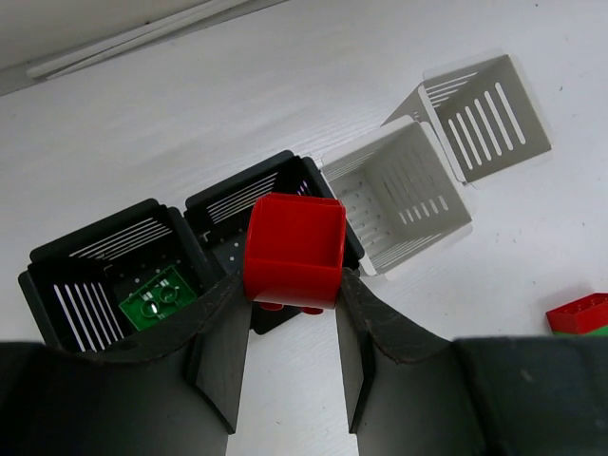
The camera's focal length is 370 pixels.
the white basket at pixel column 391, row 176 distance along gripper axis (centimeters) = 14.7
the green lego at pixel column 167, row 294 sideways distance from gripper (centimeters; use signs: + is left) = +10.2
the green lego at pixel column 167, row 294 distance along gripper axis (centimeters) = 6.3
